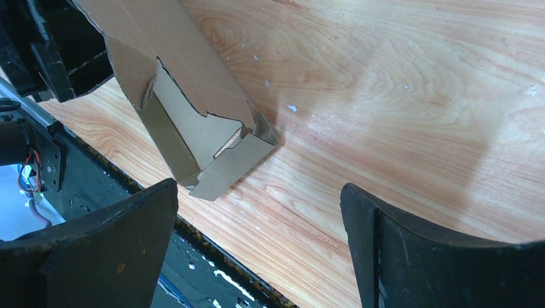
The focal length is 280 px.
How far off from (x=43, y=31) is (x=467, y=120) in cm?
22.5

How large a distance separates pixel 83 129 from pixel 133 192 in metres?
0.110

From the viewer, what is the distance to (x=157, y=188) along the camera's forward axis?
0.126m

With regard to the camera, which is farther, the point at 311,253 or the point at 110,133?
the point at 110,133

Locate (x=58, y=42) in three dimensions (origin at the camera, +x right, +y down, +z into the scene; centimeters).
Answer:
(-12.5, -6.6, 16.2)

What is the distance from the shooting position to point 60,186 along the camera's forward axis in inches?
14.93

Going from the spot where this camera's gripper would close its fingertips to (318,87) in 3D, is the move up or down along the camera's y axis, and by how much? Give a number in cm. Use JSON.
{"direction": "up", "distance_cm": 5.9}

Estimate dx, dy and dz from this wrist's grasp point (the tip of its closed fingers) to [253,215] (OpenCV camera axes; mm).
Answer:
(-7, 32, 69)

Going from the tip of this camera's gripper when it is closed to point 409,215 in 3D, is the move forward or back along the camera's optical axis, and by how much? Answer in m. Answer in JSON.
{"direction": "back", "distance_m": 0.054}

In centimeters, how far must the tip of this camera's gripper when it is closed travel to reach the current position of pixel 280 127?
5.9

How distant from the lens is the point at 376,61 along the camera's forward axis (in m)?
0.156

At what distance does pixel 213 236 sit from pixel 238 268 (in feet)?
0.117

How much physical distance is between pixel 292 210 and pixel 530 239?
12.8 centimetres

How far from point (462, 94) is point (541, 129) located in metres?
0.035

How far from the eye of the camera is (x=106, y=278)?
84 mm

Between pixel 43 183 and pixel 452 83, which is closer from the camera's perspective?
pixel 452 83

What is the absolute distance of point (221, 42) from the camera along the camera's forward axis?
21.0 centimetres

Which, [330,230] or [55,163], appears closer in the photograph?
[330,230]

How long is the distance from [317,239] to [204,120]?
0.423 feet

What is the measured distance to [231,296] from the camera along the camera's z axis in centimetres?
24.5

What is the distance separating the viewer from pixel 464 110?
0.454 feet

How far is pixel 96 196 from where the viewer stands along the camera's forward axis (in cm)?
34.2

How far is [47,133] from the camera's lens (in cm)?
37.6

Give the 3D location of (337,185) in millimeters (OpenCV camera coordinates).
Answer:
(44, 22, 179)

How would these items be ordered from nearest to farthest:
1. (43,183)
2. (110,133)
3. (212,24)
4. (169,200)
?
1. (169,200)
2. (212,24)
3. (110,133)
4. (43,183)

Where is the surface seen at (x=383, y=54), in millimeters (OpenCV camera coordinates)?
(64, -55, 154)

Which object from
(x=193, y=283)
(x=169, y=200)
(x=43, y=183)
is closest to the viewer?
(x=169, y=200)
